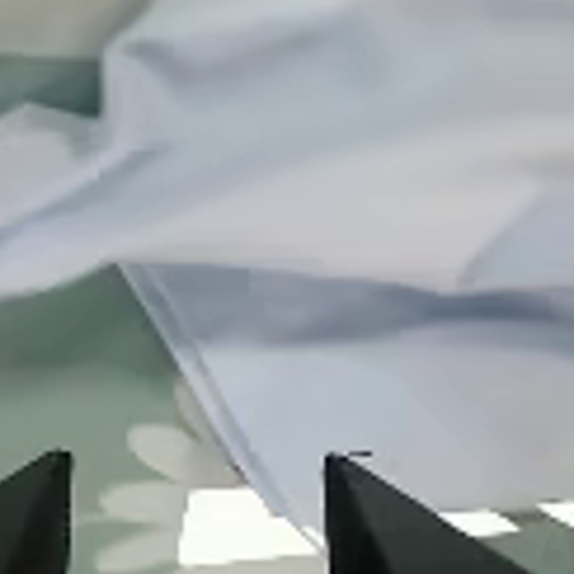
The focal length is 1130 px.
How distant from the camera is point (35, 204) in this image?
274 millimetres

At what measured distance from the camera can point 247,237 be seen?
0.304 m

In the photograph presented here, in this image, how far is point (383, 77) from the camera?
306mm

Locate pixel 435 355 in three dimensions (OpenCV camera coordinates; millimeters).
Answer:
(46, 21, 352)

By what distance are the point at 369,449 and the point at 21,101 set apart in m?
0.156

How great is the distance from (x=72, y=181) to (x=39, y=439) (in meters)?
0.072

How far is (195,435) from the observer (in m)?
0.318

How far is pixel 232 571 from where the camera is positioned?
342 mm

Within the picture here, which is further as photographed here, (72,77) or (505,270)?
(505,270)

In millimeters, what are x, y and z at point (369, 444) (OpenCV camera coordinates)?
(25, 49, 351)

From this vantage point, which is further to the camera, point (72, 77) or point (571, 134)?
point (571, 134)

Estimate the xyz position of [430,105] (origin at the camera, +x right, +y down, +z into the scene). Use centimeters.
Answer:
(3.9, -5.0, 31.4)

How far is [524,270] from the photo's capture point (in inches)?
13.79

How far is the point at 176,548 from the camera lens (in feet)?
1.081

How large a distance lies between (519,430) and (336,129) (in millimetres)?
132

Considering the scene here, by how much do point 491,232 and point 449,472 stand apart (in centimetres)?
8.3

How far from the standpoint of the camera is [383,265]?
32.6 centimetres

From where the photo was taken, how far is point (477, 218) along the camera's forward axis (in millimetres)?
335

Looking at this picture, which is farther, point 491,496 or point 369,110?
point 491,496

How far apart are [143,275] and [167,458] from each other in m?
0.056
